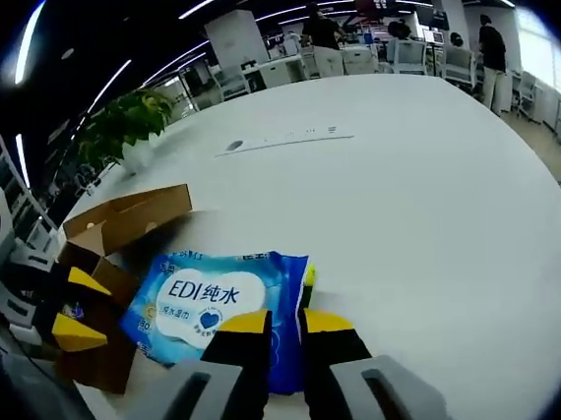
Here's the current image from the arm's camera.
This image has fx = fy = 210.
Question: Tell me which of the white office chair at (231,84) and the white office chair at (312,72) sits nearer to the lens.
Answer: white office chair at (312,72)

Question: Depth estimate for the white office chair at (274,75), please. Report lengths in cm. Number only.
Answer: 243

